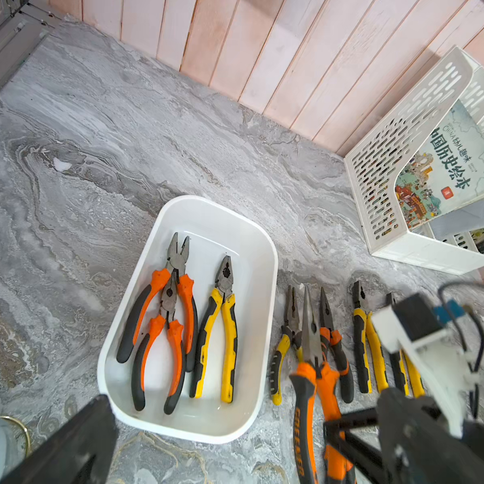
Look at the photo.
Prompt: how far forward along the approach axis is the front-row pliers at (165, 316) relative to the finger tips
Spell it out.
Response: twenty centimetres

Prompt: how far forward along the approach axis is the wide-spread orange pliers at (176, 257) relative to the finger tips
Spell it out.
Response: twenty-six centimetres

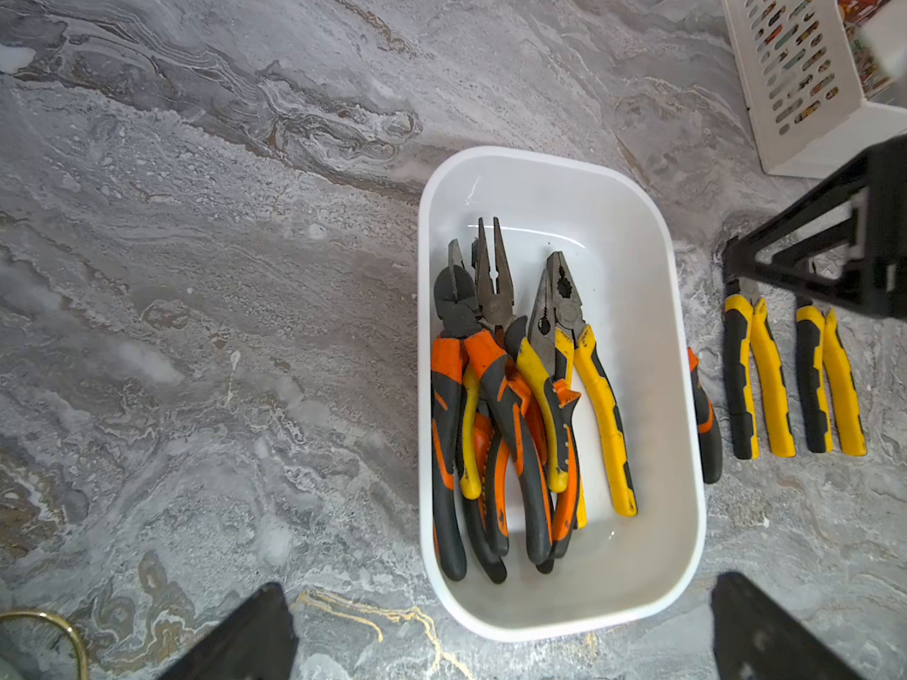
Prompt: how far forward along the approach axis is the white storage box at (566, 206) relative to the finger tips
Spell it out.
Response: twenty-four centimetres

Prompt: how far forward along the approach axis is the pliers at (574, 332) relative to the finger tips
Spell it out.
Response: twenty-one centimetres

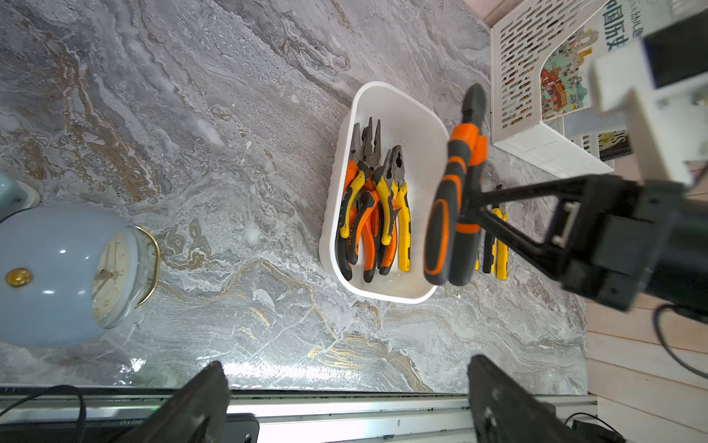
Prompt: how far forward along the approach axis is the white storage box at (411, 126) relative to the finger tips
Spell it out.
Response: thirty-three centimetres

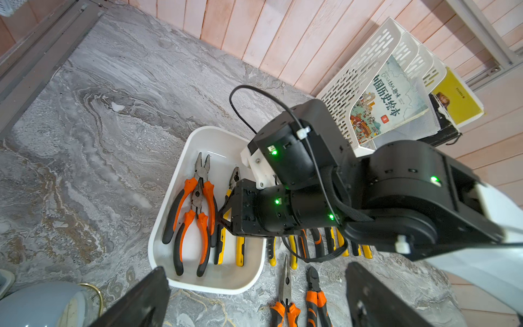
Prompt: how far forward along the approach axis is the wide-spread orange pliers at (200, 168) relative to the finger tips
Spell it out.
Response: twenty-six centimetres

